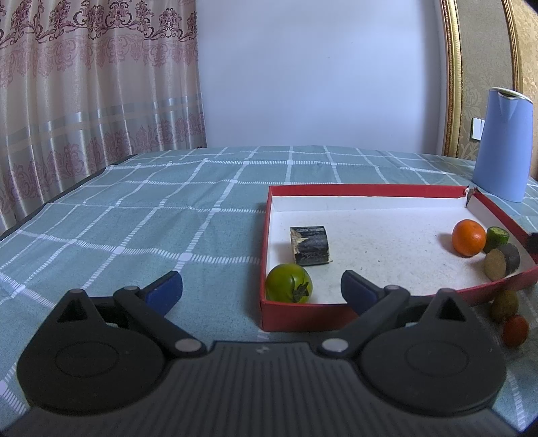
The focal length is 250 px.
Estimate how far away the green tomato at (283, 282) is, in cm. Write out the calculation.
Real size ~ 3.3 cm
Endpoints: (265, 282), (312, 283)
Size in the image = sqrt((312 - 265)**2 + (283 - 282)**2) = 47 px
Distance = focal length * real size / size in the image = 250 * 3.3 / 47 = 17.6 cm
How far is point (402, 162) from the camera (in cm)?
51.6
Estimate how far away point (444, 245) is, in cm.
22.9
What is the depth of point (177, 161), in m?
0.55
